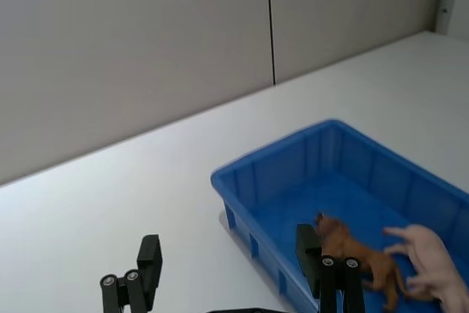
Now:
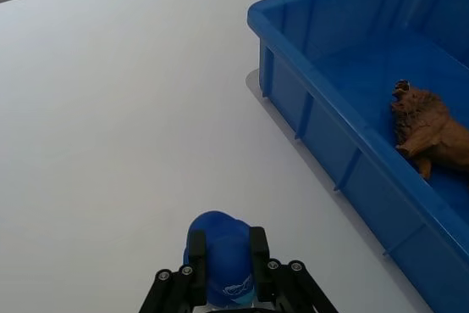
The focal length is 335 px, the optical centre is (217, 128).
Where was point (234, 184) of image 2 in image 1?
[211, 297]
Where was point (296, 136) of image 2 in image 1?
[253, 256]
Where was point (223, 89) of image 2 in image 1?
[203, 226]
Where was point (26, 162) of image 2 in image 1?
[64, 293]
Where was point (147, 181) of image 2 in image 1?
hidden
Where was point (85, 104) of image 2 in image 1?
[106, 245]
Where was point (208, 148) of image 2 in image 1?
[193, 272]
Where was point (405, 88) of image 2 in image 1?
[321, 217]
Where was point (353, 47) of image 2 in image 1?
[293, 187]
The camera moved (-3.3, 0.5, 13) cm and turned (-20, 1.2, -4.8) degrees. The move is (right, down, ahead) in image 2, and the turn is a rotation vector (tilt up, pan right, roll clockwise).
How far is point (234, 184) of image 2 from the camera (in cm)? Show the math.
Match in image 1: (211, 297)
Lens distortion: small
Corrected for the turn = (211, 297) rotated by (20, -1.2, 4.8) degrees = (197, 167)
Shift in x = 197 − 234 = -37 px
Pixels from centre = 197 − 217 = -20 px
Depth = (focal length × move right − pixels from centre × move ahead) ÷ shift = (335 × (-3.3) − (-20) × 13) ÷ (-37) = (-1105.5 − (-260)) ÷ (-37) = -845.5 ÷ (-37) = 22.9 cm
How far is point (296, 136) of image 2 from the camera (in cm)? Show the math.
Match in image 1: (253, 256)
Lens distortion: small
Corrected for the turn = (253, 256) rotated by (20, -1.2, 4.8) degrees = (238, 135)
Shift in x = 238 − 296 = -58 px
Pixels from centre = 238 − 217 = 21 px
Depth = (focal length × move right − pixels from centre × move ahead) ÷ shift = (335 × (-3.3) − 21 × 13) ÷ (-58) = (-1105.5 − 273) ÷ (-58) = -1378.5 ÷ (-58) = 23.8 cm
